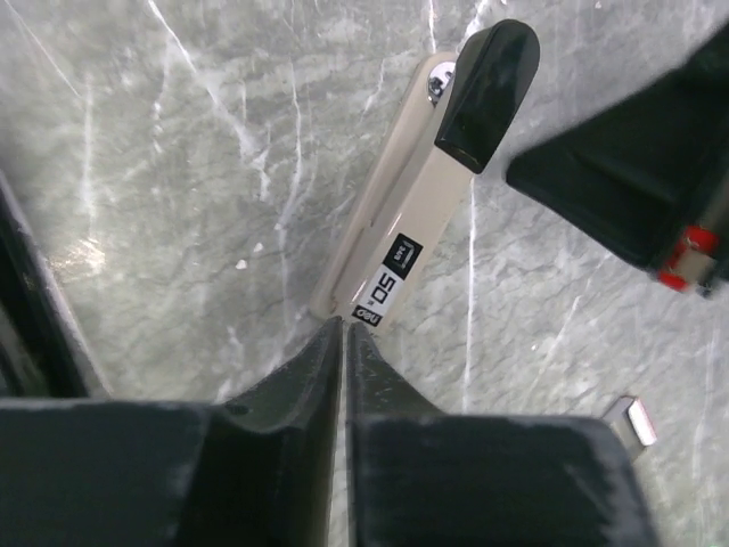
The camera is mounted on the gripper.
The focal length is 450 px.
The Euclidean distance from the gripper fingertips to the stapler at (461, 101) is 102 mm.
